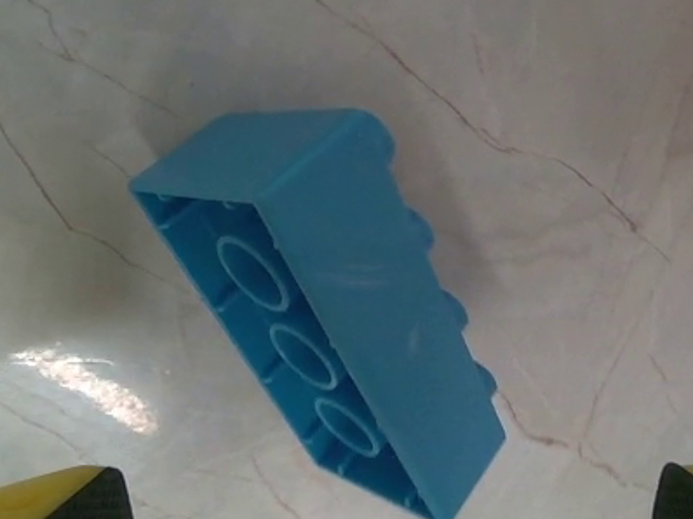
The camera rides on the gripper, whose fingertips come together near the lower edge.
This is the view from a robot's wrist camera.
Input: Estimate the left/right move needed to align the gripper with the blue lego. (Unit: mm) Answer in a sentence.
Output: The lateral offset of the blue lego from the gripper fingertips is 8 millimetres to the left.
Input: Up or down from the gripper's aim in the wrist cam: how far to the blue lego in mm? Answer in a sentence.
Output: The up/down offset of the blue lego from the tool axis, in the gripper's frame, is 29 millimetres up.
